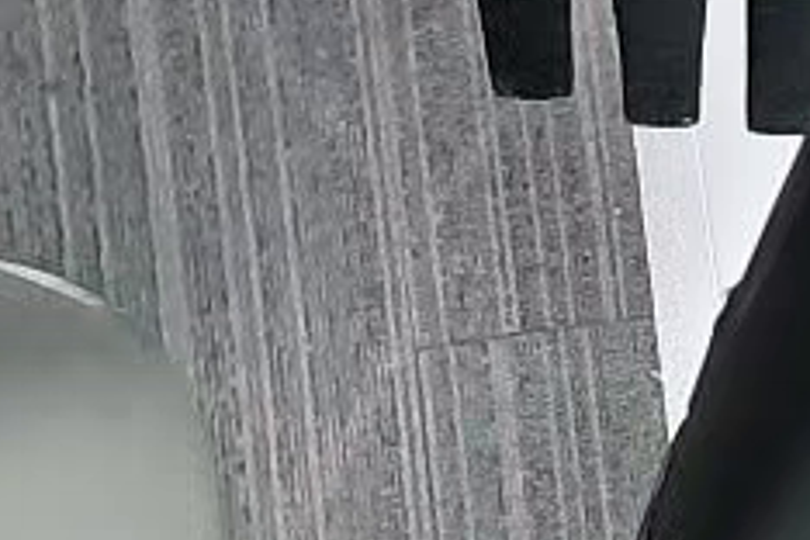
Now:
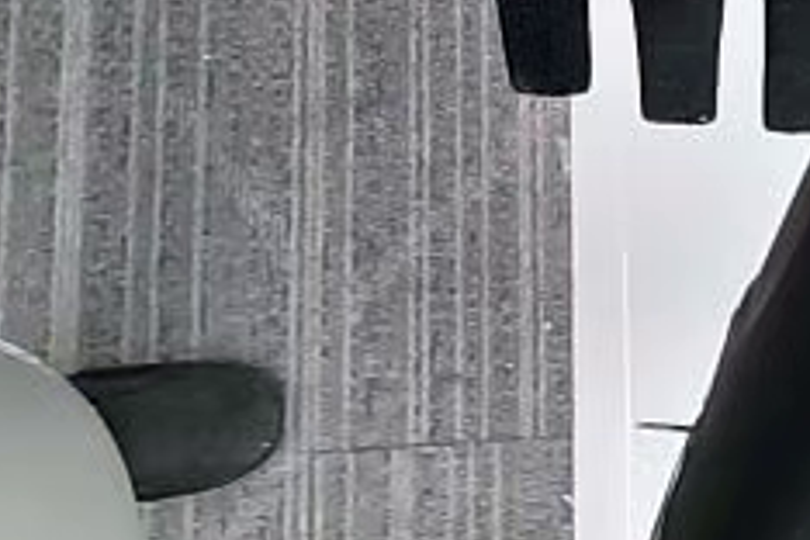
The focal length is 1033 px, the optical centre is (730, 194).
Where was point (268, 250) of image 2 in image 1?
[348, 160]
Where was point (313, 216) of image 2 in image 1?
[385, 122]
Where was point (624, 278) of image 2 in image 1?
[698, 155]
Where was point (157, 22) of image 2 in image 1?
out of view
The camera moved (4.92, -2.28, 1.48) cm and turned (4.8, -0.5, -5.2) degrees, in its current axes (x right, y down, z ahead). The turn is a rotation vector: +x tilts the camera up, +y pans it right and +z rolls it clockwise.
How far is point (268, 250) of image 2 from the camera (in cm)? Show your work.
Same point in image 1: (348, 160)
Lens distortion: small
With the camera's turn undone = (348, 160) rotated by (-4.8, 0.5, 5.2) degrees = (359, 212)
Shift in x = 359 − 268 = 91 px
Pixels from centre = 359 − 730 = -371 px
Depth = (focal length × move right − pixels from centre × move ahead) / shift = (1033 × 4.92 − (-371) × 1.48) / 91 = (5082.36 − (-549.08)) / 91 = 5631.44 / 91 = 61.9 cm
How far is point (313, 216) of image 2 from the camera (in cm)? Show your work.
Same point in image 1: (385, 122)
Lens distortion: small
With the camera's turn undone = (385, 122) rotated by (-4.8, 0.5, 5.2) degrees = (400, 178)
Shift in x = 400 − 313 = 87 px
Pixels from centre = 400 − 730 = -330 px
Depth = (focal length × move right − pixels from centre × move ahead) / shift = (1033 × 4.92 − (-330) × 1.48) / 87 = (5082.36 − (-488.4)) / 87 = 5570.76 / 87 = 64.0 cm
